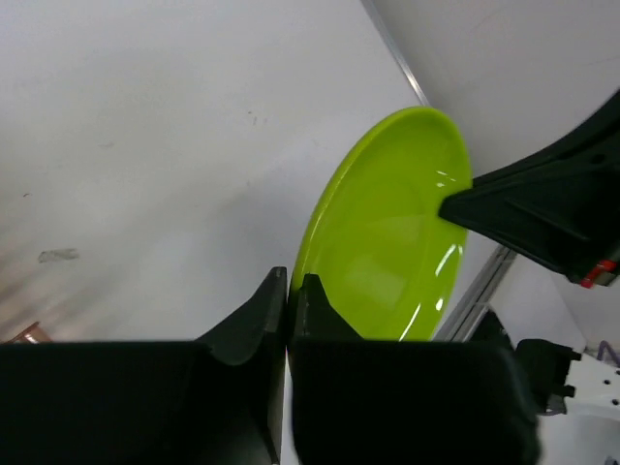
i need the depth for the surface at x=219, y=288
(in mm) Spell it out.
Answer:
four hundred ten millimetres
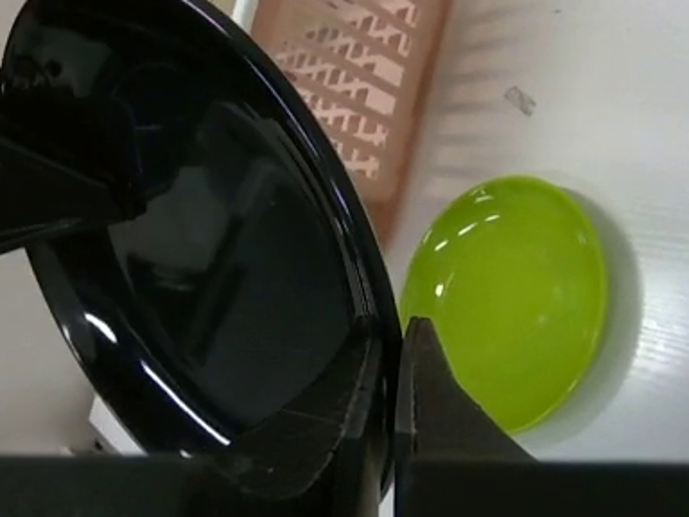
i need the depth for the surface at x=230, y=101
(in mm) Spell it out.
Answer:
one hundred seventy-four millimetres
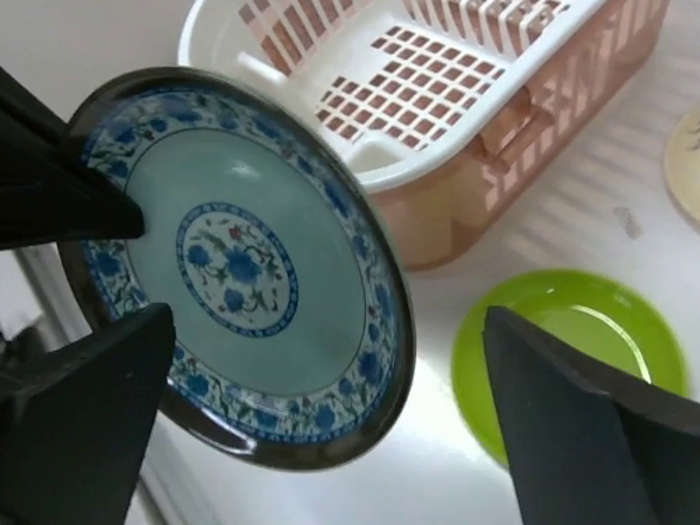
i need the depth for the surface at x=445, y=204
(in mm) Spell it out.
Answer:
three hundred seventy-two millimetres
